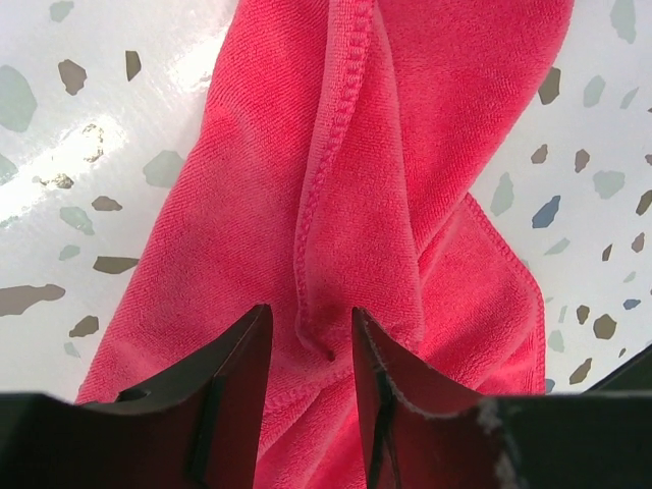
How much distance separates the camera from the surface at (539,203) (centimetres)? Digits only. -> 19.6
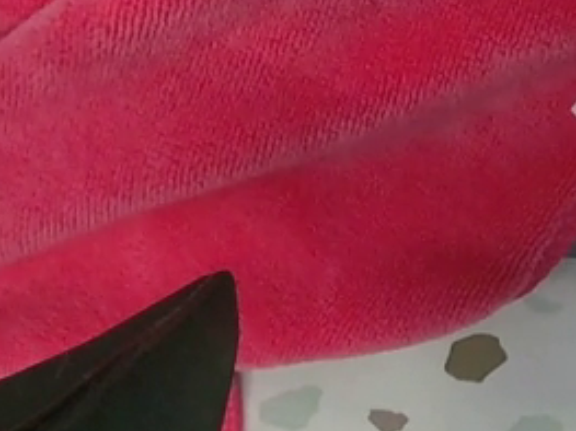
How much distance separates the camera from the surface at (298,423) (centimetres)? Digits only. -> 22.9
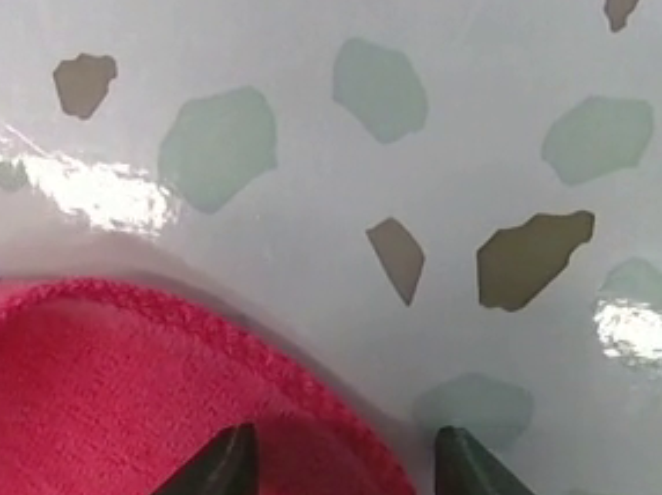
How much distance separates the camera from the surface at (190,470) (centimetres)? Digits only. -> 11.9
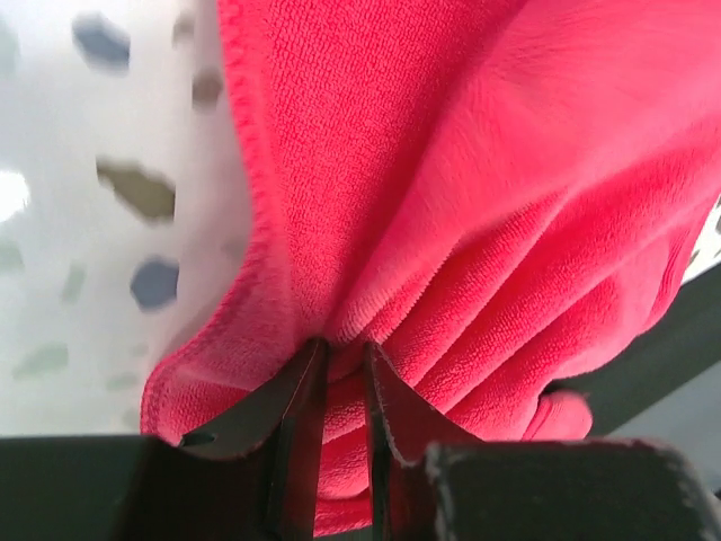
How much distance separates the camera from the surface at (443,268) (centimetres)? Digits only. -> 13.9
